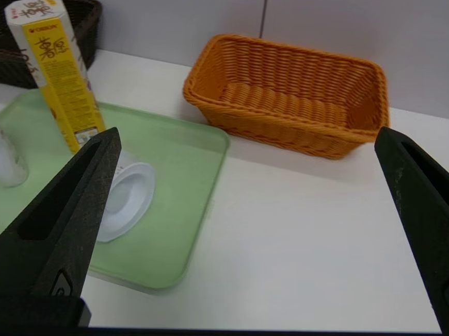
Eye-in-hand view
The true length of the orange basket, not its pixel size, is 29 centimeters.
